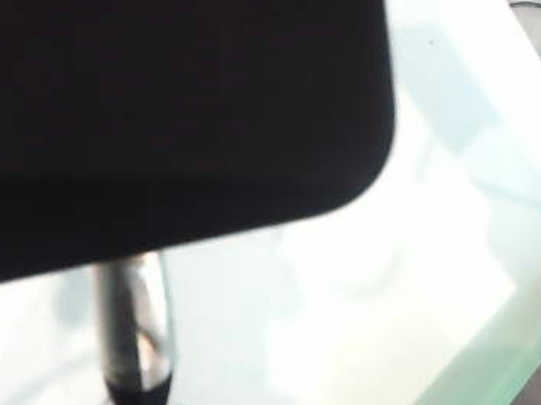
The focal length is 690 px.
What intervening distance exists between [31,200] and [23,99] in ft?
0.041

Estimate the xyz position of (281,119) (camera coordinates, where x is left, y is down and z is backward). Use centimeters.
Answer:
(-0.1, -1.1, -9.4)

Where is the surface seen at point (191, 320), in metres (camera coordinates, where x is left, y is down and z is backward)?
(0.029, 0.043, -0.256)

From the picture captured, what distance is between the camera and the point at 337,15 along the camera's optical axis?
0.094 metres

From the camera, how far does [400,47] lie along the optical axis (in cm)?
36.8

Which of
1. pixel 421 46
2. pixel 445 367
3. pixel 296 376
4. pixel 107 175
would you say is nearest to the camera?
pixel 107 175

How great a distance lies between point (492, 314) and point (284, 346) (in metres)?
0.128

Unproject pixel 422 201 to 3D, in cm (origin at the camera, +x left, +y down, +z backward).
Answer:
(-7.4, -0.1, -34.6)

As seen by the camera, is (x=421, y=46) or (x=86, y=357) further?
(x=421, y=46)

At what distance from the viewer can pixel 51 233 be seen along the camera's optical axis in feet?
0.286

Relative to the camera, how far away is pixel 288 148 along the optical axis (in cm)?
9.5

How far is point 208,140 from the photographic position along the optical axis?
3.58 inches

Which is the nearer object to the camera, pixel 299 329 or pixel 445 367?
pixel 299 329

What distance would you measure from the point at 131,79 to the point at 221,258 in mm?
188

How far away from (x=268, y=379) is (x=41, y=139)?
203 mm

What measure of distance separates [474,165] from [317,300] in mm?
136

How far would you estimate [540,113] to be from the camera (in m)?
0.424

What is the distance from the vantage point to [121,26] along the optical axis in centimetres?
8.4

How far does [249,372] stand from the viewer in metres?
0.265

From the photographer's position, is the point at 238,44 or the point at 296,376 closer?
the point at 238,44

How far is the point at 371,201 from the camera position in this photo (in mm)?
326

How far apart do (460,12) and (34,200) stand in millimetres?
368

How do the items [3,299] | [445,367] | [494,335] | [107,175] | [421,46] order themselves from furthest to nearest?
1. [421,46]
2. [494,335]
3. [445,367]
4. [3,299]
5. [107,175]
